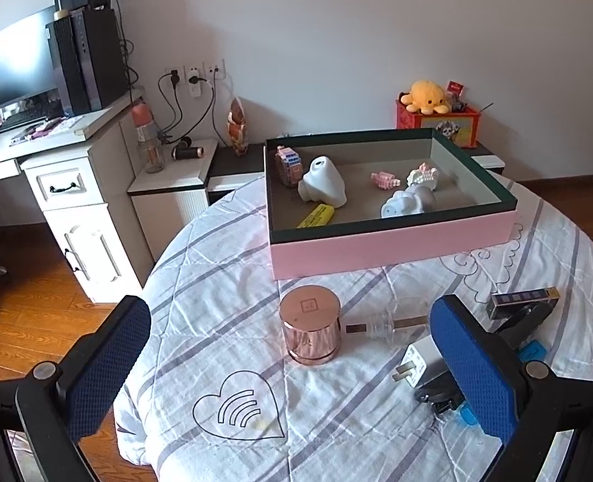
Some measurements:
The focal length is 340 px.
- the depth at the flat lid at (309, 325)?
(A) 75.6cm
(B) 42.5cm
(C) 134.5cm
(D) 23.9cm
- D
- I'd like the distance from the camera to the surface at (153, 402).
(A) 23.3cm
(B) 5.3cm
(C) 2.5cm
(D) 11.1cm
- A
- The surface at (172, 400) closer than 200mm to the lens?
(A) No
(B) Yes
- A
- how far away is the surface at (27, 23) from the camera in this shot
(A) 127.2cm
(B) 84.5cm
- B
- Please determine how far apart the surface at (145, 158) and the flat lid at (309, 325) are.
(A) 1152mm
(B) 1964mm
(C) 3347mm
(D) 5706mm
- A
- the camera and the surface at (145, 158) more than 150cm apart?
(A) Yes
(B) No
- B
